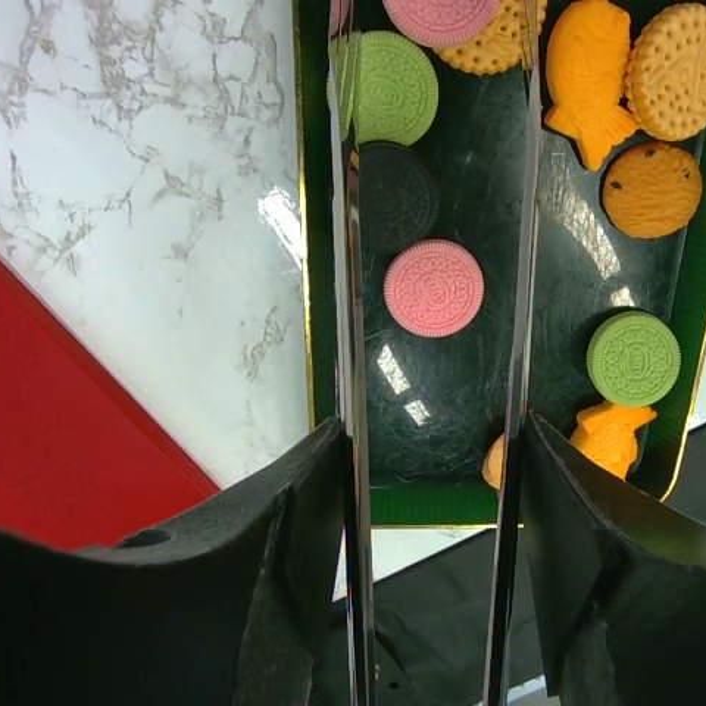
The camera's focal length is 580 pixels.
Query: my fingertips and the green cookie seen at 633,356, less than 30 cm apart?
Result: yes
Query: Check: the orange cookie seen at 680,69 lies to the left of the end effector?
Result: no
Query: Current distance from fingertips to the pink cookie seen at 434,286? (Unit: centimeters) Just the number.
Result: 12.0
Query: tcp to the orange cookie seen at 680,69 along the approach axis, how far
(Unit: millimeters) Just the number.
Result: 145
